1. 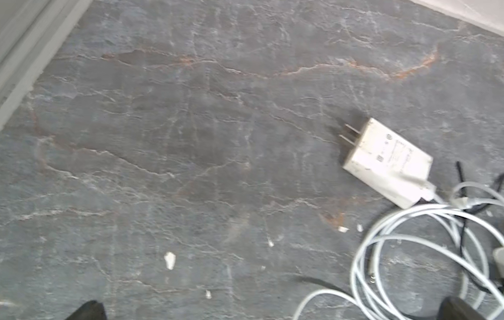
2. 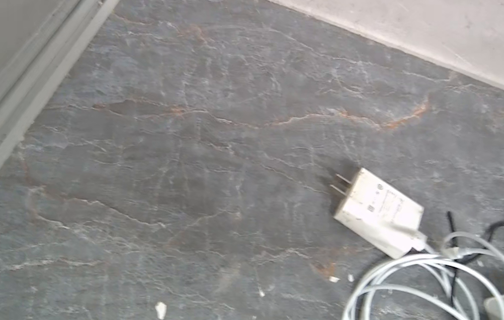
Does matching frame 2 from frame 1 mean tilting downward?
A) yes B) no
B)
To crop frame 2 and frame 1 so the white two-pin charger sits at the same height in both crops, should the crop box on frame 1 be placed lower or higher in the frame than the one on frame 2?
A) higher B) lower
A)
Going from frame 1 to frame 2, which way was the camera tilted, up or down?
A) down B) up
B)
